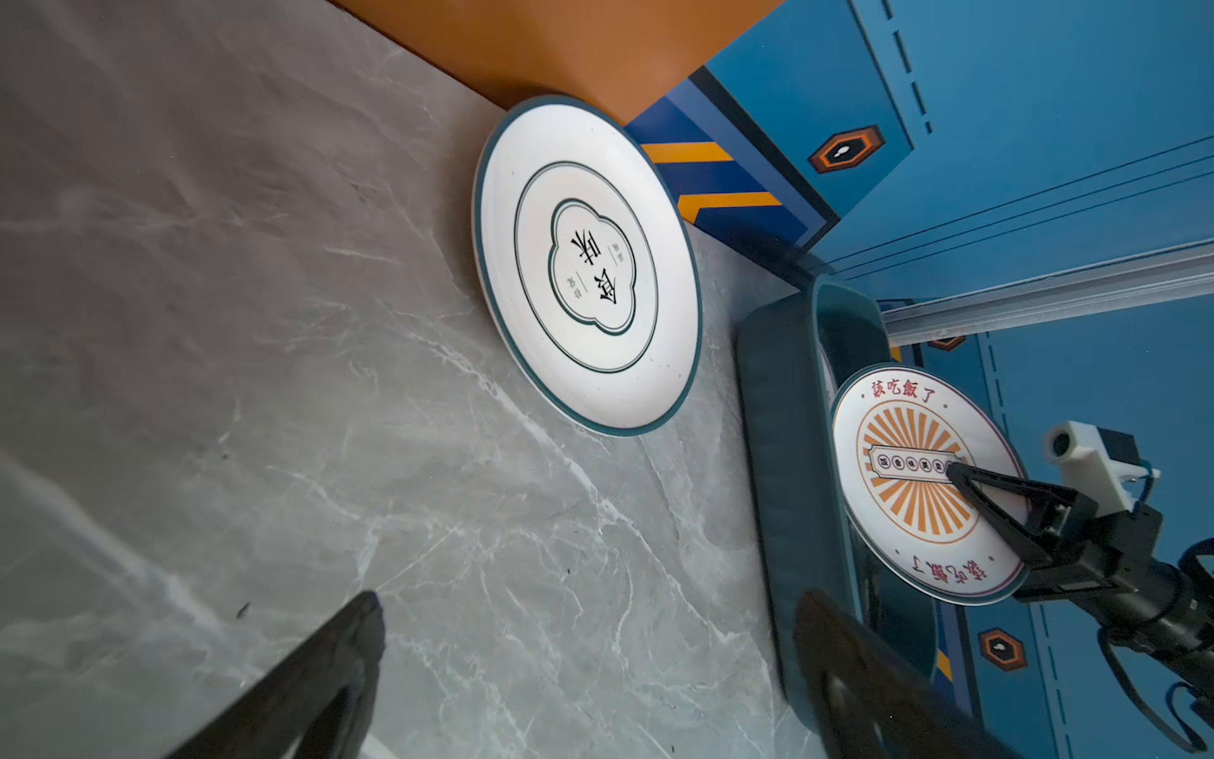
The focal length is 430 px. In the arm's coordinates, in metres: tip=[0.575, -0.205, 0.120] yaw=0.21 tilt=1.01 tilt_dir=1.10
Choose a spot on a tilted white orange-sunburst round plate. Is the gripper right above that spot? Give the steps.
Tilted white orange-sunburst round plate: at (907, 505)
Going straight down, the gripper lands at: (411, 563)
Offset right in the picture ~ 0.362 m
Offset up in the picture ~ 0.011 m
Picture right, in the arm's axes = (cos(yaw), sin(yaw)) = (cos(0.21), sin(0.21)) = (0.978, 0.208)
Picture up, in the arm's axes = (-sin(yaw), cos(yaw)) = (-0.208, 0.978)
Move = offset right * picture right + offset up * picture up = 0.362 * (0.978, 0.208) + 0.011 * (-0.208, 0.978) = (0.352, 0.086) m
Goal = tip + move = (0.575, -0.205) + (0.352, 0.086) = (0.927, -0.119) m
Length of the move = sqrt(0.352**2 + 0.086**2) = 0.362 m
Lined up (within 0.02 m)? 0.362 >= 0.02, so no
